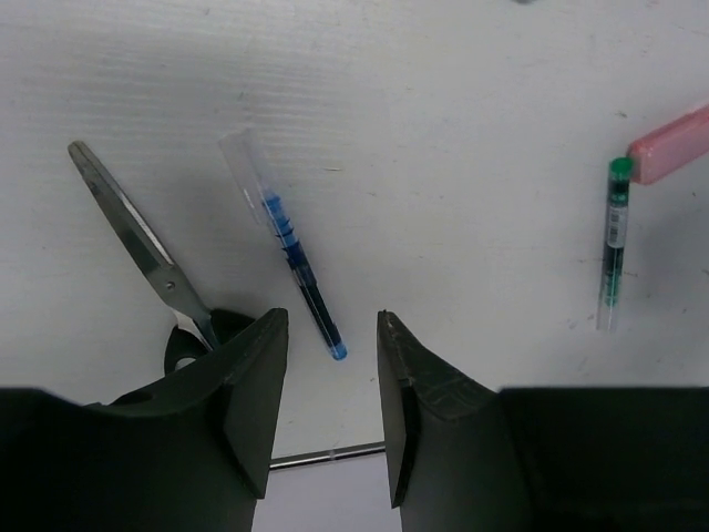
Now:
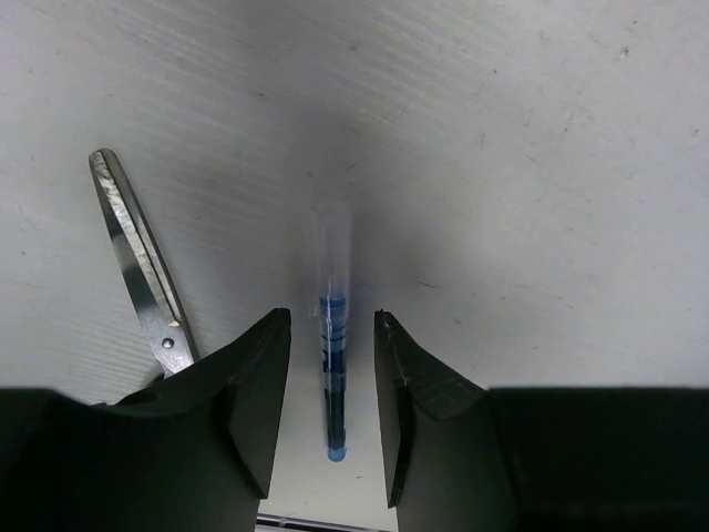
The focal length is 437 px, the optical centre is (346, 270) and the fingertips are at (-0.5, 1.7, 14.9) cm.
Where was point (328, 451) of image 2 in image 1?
[329, 349]
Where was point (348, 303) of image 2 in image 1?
[283, 202]
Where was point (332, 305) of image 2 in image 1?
[269, 203]
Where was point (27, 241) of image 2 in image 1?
[43, 236]
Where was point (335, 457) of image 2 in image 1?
[337, 354]
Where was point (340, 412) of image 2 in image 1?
[321, 305]
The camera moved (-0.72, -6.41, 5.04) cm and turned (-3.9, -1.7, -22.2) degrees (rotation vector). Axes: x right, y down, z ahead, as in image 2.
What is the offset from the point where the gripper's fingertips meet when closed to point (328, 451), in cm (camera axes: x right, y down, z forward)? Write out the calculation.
In image 1: (329, 349)
Lens distortion: small
With the camera's turn undone = (329, 349) rotated by (3.9, 1.7, 22.2) degrees = (319, 310)
Disparity in y = 310 - 451 = -141 px
Pixels from centre = 310 - 270 = 40 px
Depth = (focal length × move down - pixels from centre × move ahead) / disparity = (437 × (-6.41) - 40 × 5.04) / (-141) = (-2801.17 - 201.6) / (-141) = -3002.77 / (-141) = 21.3 cm
Right of the camera = (x - centre x) × depth / focal length = (328 - 346) × 21.3 / 437 = -0.9 cm
Down from the camera = (y - centre y) × depth / focal length = (451 - 270) × 21.3 / 437 = 8.8 cm
From the fingertips = (right, down, depth) - fingertips = (-0.9, 8.8, 21.3) - (-0.5, 1.7, 14.9) = (-0.4, 7.1, 6.4) cm
Would closing now pinch that exact spot? no
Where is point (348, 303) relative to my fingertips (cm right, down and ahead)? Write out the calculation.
In image 1: (283, 202)
Lens distortion: small
With the camera's turn undone = (283, 202) rotated by (3.9, 1.7, 22.2) degrees = (331, 156)
Disparity in y = 156 - 303 = -147 px
Pixels from centre = 156 - 270 = -114 px
Depth = (focal length × move down - pixels from centre × move ahead) / disparity = (437 × (-6.41) - (-114) × 5.04) / (-147) = (-2801.17 - (-574.56)) / (-147) = -2226.61 / (-147) = 15.1 cm
Right of the camera = (x - centre x) × depth / focal length = (348 - 346) × 15.1 / 437 = 0.1 cm
Down from the camera = (y - centre y) × depth / focal length = (303 - 270) × 15.1 / 437 = 1.1 cm
From the fingertips = (right, down, depth) - fingertips = (0.1, 1.1, 15.1) - (-0.5, 1.7, 14.9) = (0.6, -0.6, 0.2) cm
Would closing now pinch that exact spot? maybe
